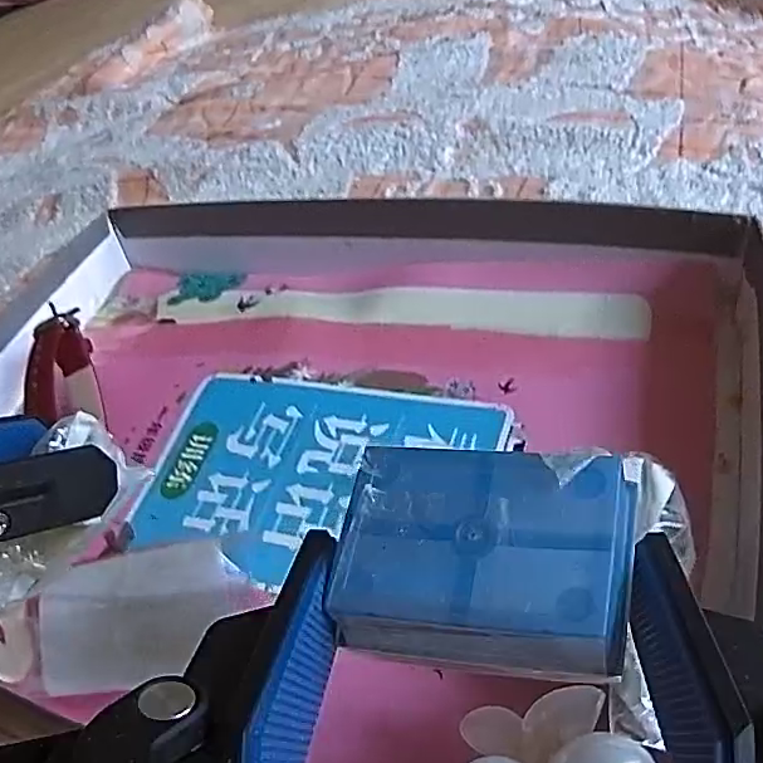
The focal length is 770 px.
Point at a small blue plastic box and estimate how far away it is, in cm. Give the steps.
Pixel: (495, 559)
Edge pixels: (340, 545), (629, 571)
Size in pixels = √((629 − 340)² + (571 − 545)²) = 290 px
Real size ≈ 4.0 cm
Distance = focal length × real size ÷ size in pixels = 770 × 4.0 ÷ 290 = 10.6 cm
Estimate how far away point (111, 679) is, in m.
0.19
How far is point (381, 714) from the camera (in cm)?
18.5
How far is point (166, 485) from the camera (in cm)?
25.1
